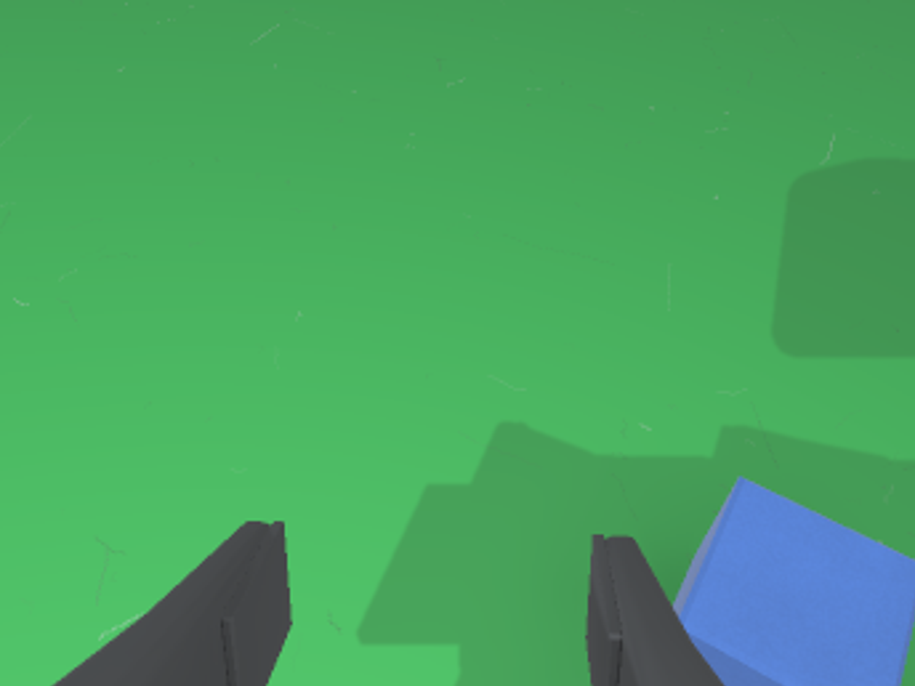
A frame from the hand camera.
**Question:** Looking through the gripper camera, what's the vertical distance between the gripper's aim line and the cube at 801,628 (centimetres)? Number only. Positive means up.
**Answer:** -2.2

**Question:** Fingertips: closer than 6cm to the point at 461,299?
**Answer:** No.

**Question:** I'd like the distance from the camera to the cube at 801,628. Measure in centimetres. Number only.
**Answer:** 13.7

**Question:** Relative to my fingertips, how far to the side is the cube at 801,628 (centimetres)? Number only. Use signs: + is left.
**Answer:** -6.1

